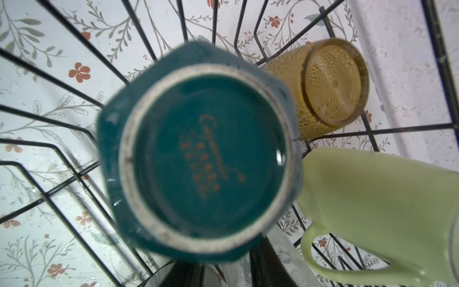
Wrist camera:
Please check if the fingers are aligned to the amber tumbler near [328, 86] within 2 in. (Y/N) N
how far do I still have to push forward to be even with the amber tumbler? approximately 1.5 in
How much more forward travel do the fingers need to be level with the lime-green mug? approximately 0.9 in
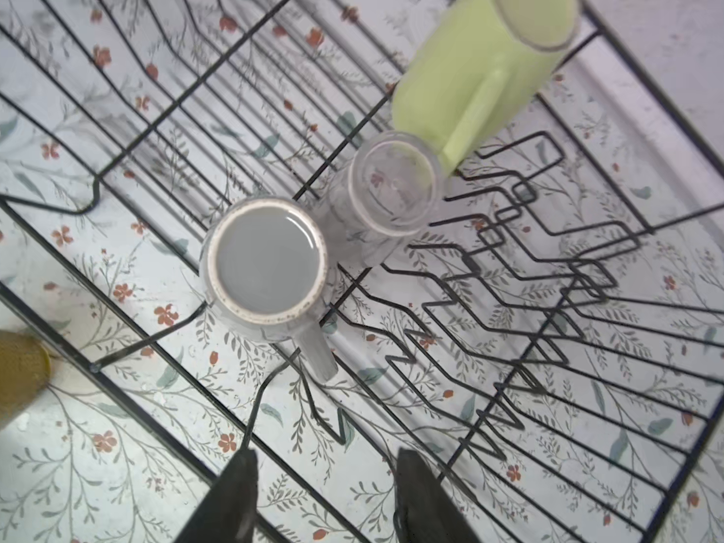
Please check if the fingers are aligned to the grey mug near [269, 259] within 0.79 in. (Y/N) N
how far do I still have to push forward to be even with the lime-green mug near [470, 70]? approximately 6.4 in
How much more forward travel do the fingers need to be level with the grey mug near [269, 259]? approximately 3.0 in
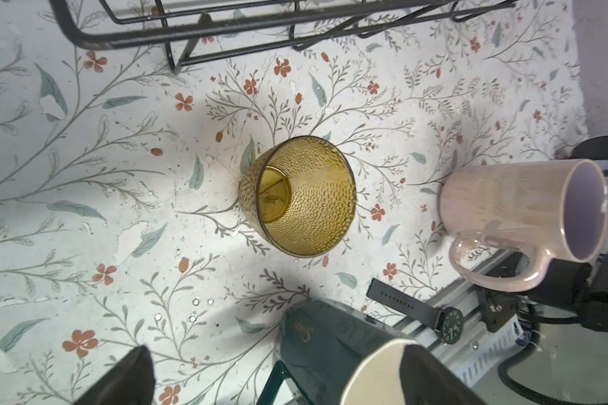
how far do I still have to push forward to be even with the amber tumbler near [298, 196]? approximately 6.2 in
